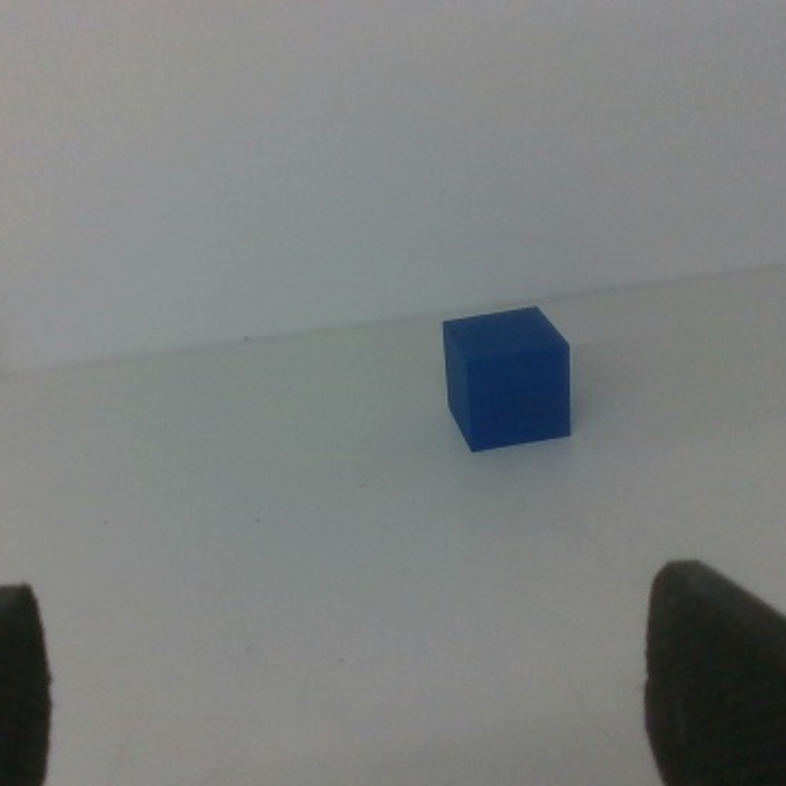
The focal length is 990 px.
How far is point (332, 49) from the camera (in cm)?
57.9
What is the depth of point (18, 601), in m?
0.11
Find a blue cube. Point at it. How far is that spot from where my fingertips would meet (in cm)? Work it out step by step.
Where the fingertips would meet: pixel (364, 635), depth: about 11.9 cm
Blue cube: pixel (505, 348), depth: about 47.2 cm
Forward = object depth - fingertip depth = 47.2 - 11.9 = 35.3 cm
Right of the fingertips: about 7.8 cm
Down from the fingertips: about -5.2 cm
Total distance = sqrt(forward^2 + right^2 + down^2) = sqrt(35.3^2 + 7.8^2 + (-5.2)^2) = 36.5 cm
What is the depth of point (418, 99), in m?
0.59
